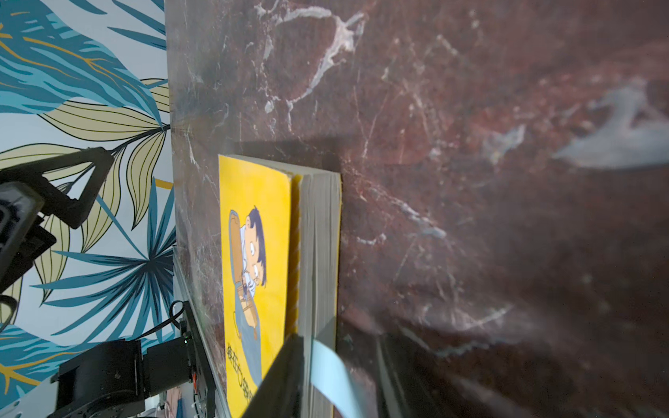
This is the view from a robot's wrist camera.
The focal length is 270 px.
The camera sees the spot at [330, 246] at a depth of 5 in.
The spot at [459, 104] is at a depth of 3 in.
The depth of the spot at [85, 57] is 19 in.
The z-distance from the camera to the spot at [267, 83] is 6 in.
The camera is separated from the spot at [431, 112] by 3 in.
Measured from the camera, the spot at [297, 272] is 4 in away.
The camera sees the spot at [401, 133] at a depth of 3 in.
